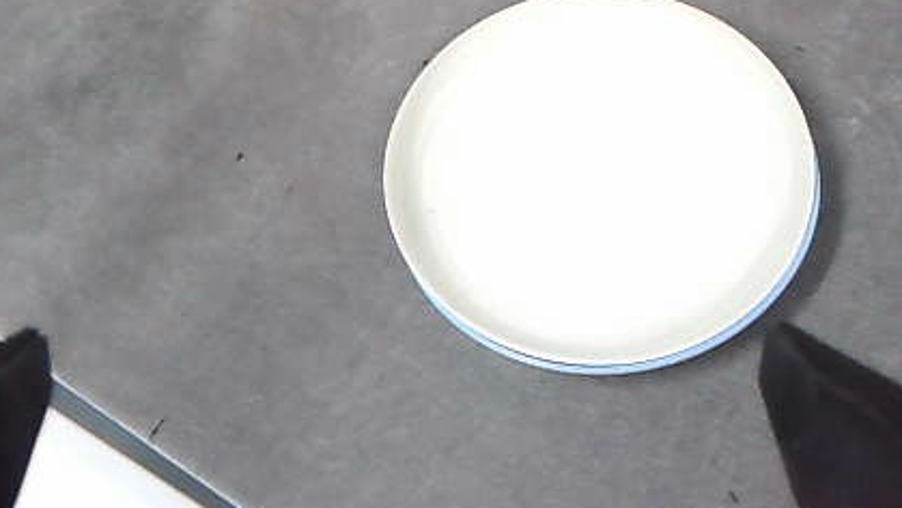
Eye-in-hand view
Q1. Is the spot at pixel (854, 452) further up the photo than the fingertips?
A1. No

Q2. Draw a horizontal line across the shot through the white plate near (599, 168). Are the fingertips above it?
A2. No

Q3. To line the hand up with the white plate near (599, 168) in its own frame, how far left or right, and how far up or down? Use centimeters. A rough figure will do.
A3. Right: 10 centimeters, down: 13 centimeters

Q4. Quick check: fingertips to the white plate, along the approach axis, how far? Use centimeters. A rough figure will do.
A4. ~35 centimeters

